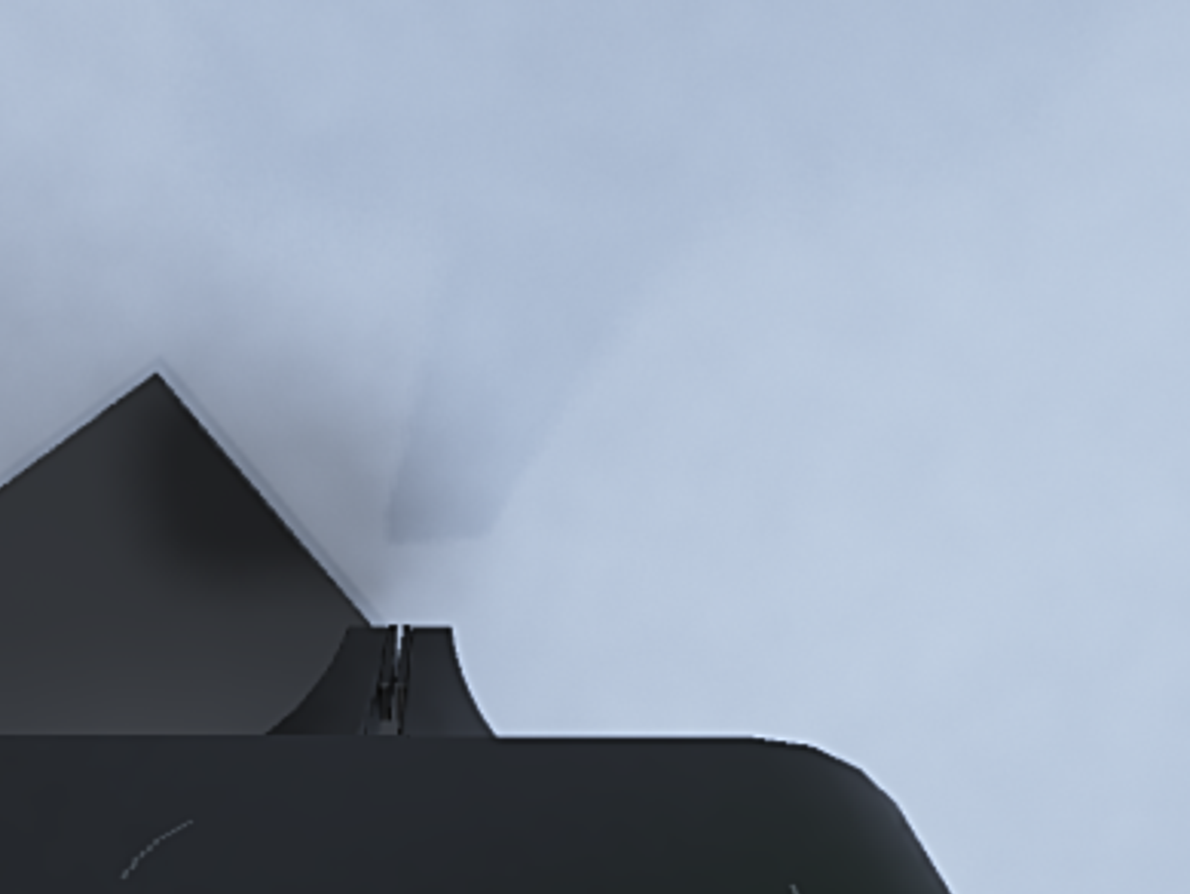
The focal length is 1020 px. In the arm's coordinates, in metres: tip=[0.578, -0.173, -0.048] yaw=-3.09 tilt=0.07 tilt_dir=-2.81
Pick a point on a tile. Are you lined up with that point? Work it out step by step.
Tile: pixel (81, 604)
Spot straight below the gripper: (399, 605)
Offset right in the image ≈ -0.055 m
Offset up in the image ≈ 0.004 m
Image right, in the arm's axes = (cos(yaw), sin(yaw)) = (cos(-3.09), sin(-3.09)) = (-0.999, -0.052)
Image up, in the arm's axes = (-sin(yaw), cos(yaw)) = (0.052, -0.999)
Move = offset right × image right + offset up × image up = -0.055 × (-0.999, -0.052) + 0.004 × (0.052, -0.999) = (0.055, -0.001) m
Target = tip + move = (0.578, -0.173) + (0.055, -0.001) = (0.633, -0.174) m
Distance to move = √(0.055² + (-0.001)²) = 0.055 m
Lined up (within 0.02 m)? 0.055 ≥ 0.02, so no
